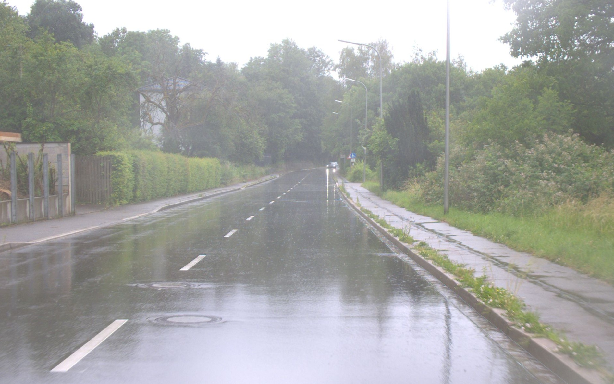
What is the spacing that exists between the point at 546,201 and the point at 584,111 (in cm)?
1107

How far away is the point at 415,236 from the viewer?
22.9m

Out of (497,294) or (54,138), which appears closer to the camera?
(497,294)

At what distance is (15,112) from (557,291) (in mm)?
35707

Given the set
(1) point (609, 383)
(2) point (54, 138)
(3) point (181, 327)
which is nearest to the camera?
(1) point (609, 383)

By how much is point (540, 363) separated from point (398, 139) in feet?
163

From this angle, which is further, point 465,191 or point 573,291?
point 465,191

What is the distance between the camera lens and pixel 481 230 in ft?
83.5

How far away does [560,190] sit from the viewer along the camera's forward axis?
2893 centimetres

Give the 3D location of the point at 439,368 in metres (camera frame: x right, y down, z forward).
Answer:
(1.03, 1.36, 8.62)

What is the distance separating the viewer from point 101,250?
44.6 metres

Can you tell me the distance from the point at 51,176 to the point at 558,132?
15.9m

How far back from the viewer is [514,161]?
1238 inches

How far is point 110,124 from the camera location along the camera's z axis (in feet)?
152

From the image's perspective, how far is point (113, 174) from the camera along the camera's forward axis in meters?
44.6

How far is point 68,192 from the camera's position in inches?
1460

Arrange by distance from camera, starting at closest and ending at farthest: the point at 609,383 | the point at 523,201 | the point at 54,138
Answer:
the point at 609,383
the point at 523,201
the point at 54,138

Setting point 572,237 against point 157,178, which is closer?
point 572,237

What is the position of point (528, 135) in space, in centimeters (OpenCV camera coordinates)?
(645, -162, 3232)

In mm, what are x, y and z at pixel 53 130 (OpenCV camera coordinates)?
(-10157, -2441, 44601)

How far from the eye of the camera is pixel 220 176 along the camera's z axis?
79.1m

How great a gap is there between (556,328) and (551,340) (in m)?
0.62

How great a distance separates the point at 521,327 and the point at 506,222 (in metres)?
15.3
